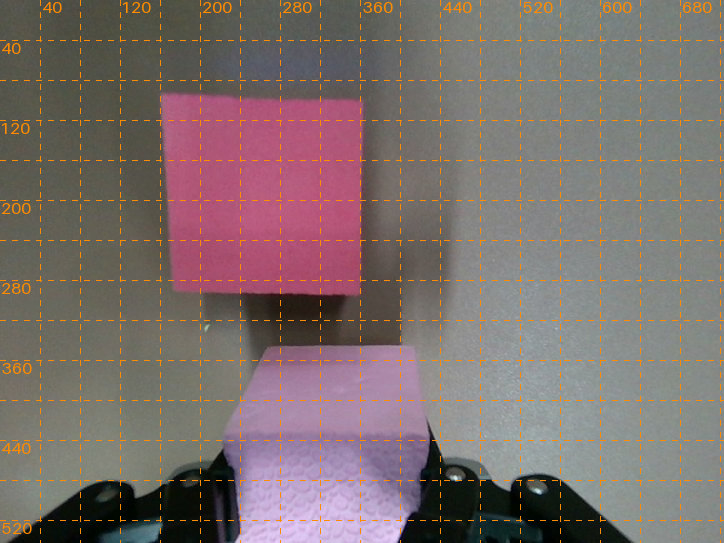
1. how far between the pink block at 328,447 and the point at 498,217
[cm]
roughly 11.8 cm
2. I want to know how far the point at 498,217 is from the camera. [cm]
roughly 18.5 cm
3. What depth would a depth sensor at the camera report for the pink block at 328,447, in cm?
roughly 11.8 cm
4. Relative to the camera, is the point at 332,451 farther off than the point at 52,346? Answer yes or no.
no
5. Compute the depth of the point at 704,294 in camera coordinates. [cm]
roughly 18.1 cm
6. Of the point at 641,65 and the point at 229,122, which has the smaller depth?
the point at 229,122
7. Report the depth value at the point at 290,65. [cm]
roughly 18.3 cm
